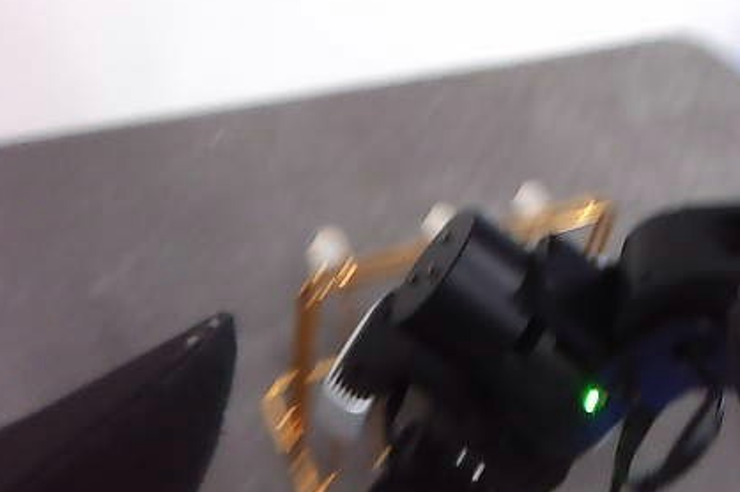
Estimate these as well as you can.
Relative to my fingertips, how far to the side is the rack seen at <301, 351> (metres)? Left by 0.117 meters.
The rack seen at <301, 351>: how far in front of the fingers, along the direction the hand points (metres)? Approx. 0.327 meters.
Vertical misalignment, gripper frame, to the rack seen at <301, 351>: how much and which way (metres)? Down by 0.216 meters.
